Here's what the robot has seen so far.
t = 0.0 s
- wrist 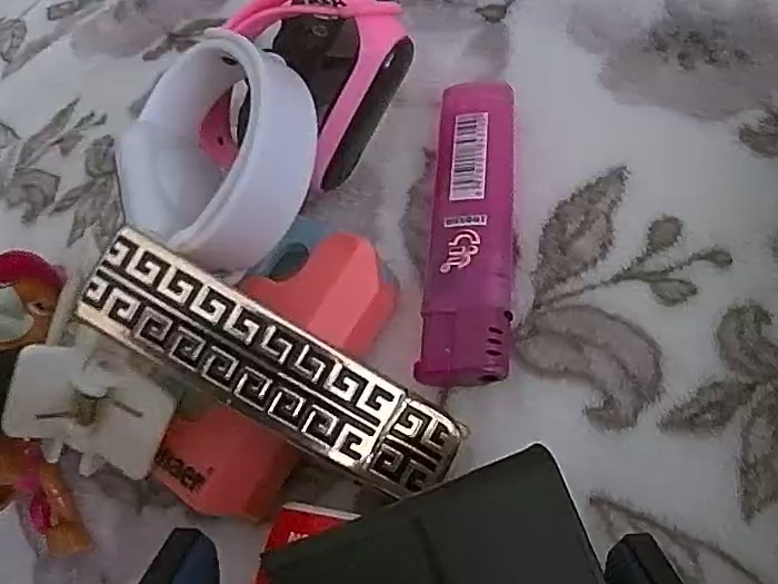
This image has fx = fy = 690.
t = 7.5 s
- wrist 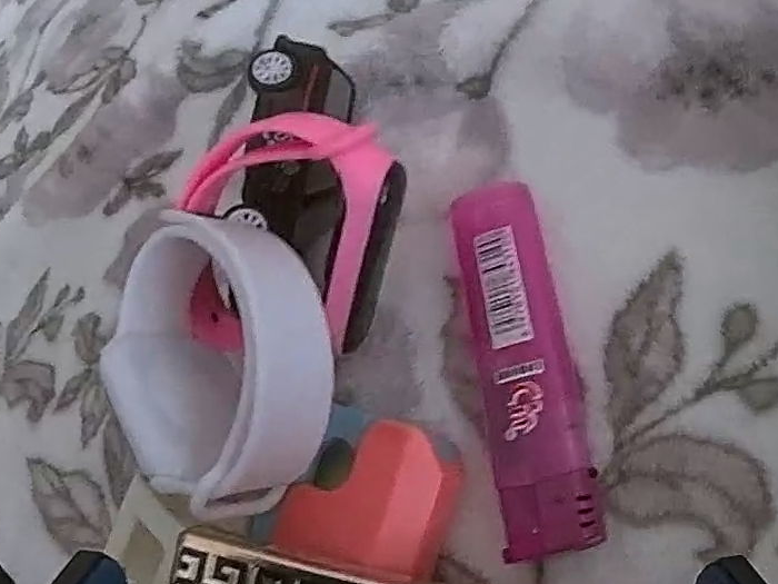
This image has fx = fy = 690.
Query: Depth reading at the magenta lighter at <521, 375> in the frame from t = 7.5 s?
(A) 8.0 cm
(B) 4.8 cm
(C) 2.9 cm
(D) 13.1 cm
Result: D
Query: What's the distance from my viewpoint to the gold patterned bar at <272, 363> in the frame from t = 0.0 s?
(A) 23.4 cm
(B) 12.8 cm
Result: B
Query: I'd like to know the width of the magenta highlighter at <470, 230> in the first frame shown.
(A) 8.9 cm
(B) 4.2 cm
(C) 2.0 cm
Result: C
